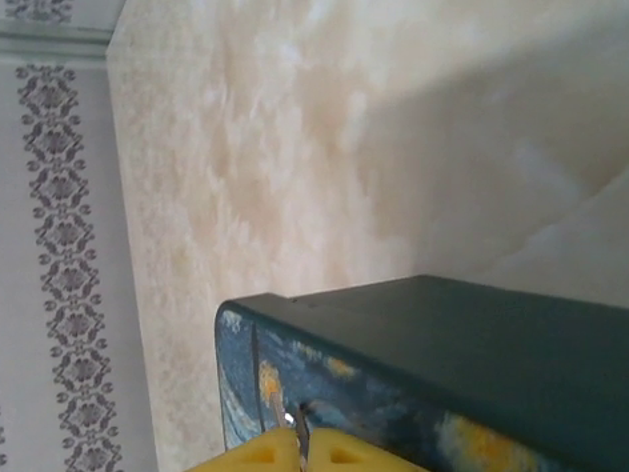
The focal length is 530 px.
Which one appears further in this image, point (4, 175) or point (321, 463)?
point (4, 175)

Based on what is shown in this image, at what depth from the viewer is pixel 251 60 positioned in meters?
0.294

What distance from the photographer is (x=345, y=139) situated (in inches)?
8.78

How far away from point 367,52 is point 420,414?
160 millimetres

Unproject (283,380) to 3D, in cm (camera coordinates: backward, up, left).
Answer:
(-11.5, -3.2, 0.7)

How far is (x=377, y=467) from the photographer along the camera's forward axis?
0.245 feet

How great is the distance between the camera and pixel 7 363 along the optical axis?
2.055ft

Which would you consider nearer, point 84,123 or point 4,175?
point 4,175

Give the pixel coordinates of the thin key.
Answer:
(301, 436)

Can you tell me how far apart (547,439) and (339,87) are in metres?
0.184

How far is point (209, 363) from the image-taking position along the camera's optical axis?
416mm

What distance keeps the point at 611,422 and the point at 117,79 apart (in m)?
0.638

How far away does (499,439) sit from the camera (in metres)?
0.065

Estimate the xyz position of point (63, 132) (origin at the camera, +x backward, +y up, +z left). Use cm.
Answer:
(-67.7, 13.4, 32.7)

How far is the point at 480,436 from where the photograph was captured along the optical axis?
0.223 feet

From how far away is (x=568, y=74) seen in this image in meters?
0.135

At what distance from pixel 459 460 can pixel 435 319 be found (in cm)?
5.2

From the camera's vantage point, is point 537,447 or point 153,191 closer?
point 537,447
